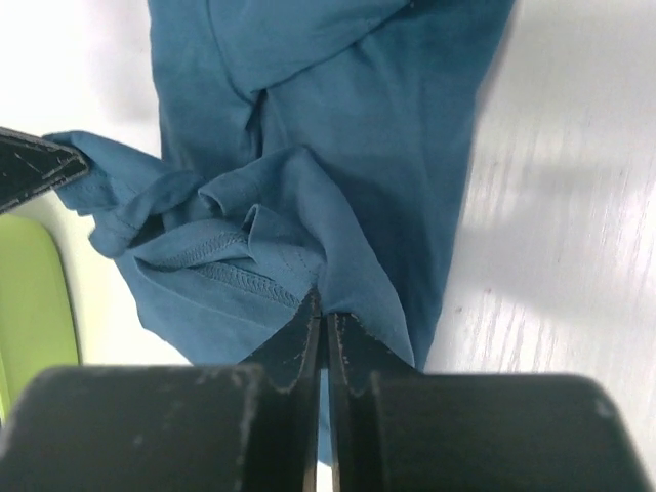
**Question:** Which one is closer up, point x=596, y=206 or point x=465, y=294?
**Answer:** point x=596, y=206

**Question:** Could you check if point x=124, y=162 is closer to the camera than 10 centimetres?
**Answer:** Nope.

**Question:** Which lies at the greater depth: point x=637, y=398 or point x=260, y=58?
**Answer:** point x=260, y=58

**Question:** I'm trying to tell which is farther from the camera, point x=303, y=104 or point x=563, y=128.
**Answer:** point x=303, y=104

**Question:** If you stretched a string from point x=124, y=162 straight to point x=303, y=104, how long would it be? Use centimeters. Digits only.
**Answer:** 9.8

